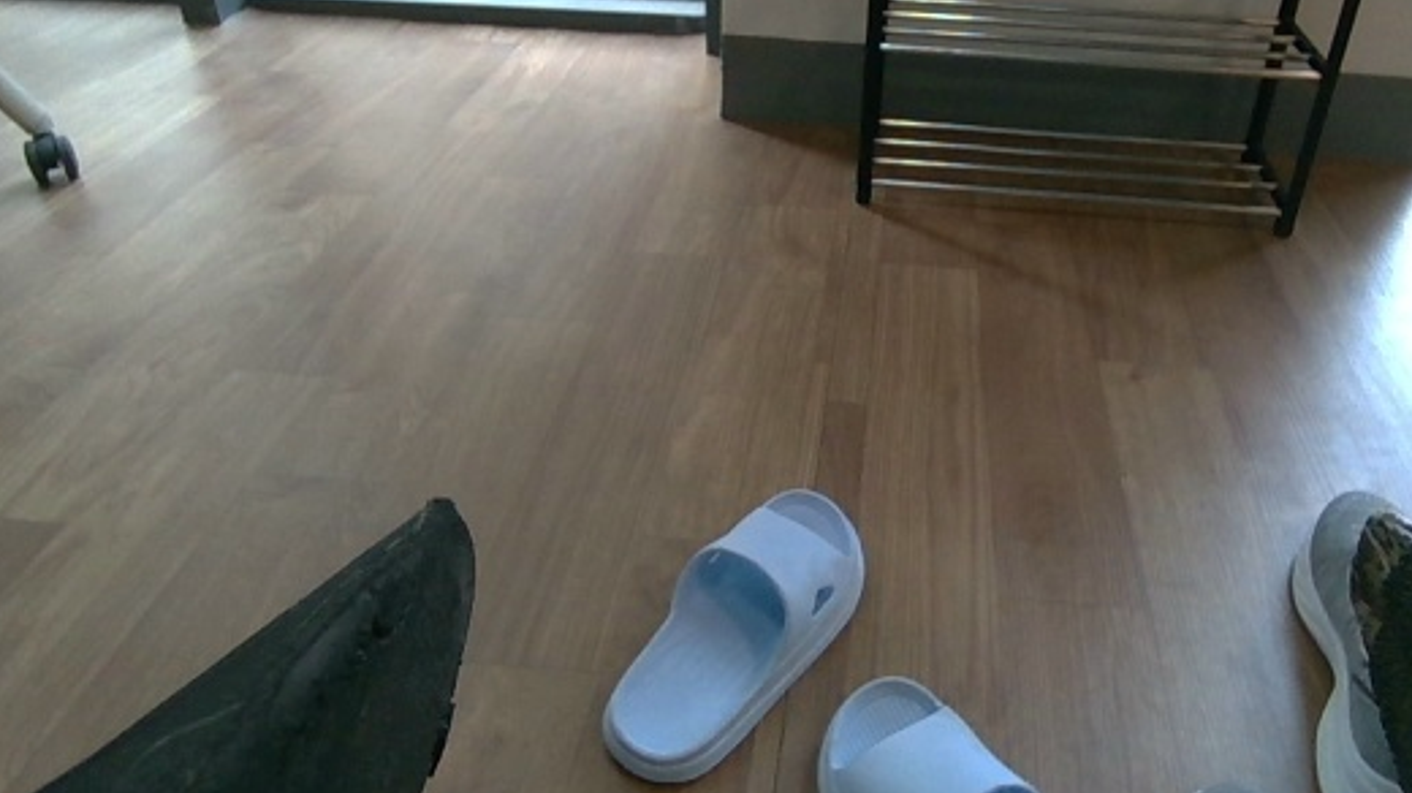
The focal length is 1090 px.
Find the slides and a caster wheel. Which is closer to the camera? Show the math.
Slides: pixel (737, 628), depth ≈ 67.5 cm
Caster wheel: pixel (47, 156), depth ≈ 128.5 cm
Comparison: 67.5 < 128.5
Closer: slides
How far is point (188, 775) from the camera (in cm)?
6.5
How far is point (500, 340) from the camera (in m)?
1.001
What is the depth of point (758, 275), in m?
1.084
